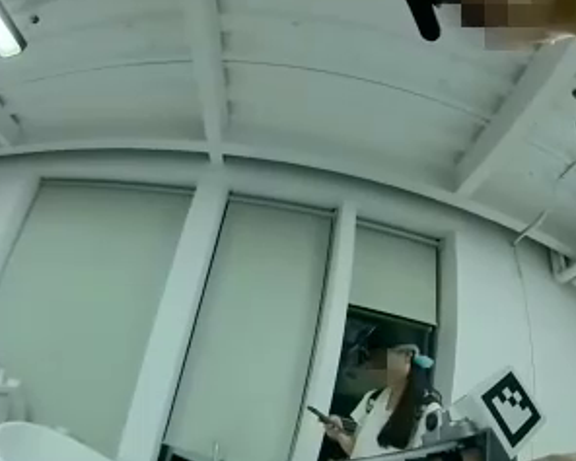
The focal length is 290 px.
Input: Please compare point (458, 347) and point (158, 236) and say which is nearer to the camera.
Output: Point (458, 347) sits closer.
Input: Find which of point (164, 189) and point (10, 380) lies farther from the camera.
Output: Point (164, 189) is deeper.
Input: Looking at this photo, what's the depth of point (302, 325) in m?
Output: It's about 1.86 m away.
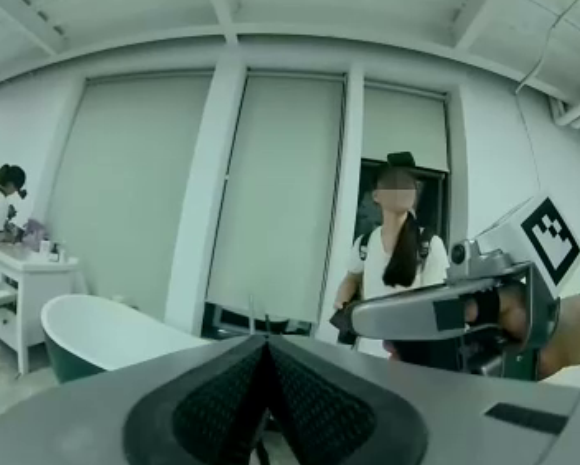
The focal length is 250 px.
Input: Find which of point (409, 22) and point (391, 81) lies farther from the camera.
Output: Point (391, 81) is deeper.
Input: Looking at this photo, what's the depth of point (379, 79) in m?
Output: It's about 1.72 m away.
